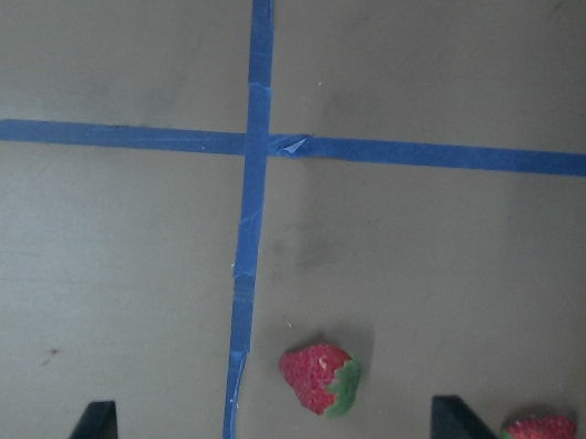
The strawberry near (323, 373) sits 77 millimetres from the gripper's fingertips.
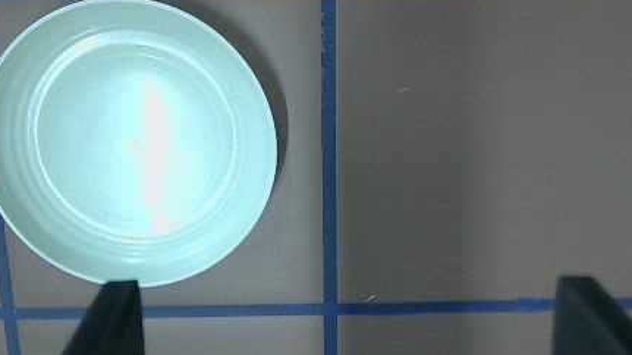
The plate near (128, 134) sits 336 millimetres from the gripper's fingertips.
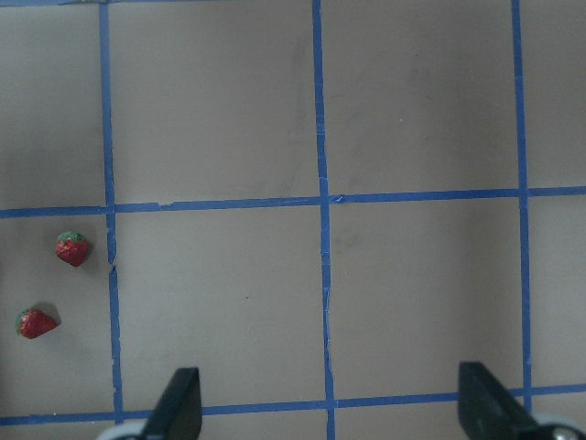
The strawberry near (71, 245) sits 387 millimetres from the gripper's fingertips.
